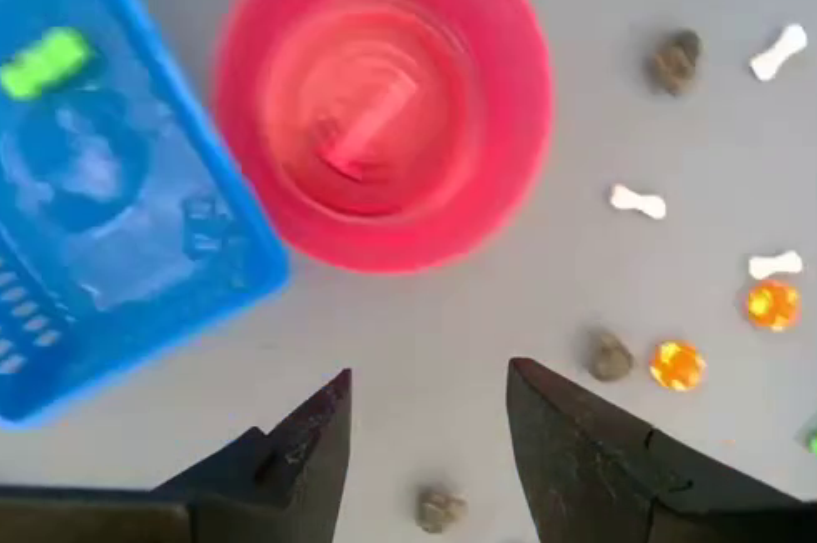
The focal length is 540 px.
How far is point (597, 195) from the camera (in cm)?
25.2
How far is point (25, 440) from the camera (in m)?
0.24
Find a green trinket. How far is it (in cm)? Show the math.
Position in the image: (47, 62)
Opposite edges: (5, 92), (84, 37)
Size in pixels = √((84 − 5)² + (92 − 37)²) = 96 px
Physical size ≈ 3.6 cm
Distance = focal length × physical size ÷ size in pixels = 540 × 3.6 ÷ 96 = 20.2 cm
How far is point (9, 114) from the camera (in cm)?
20.6
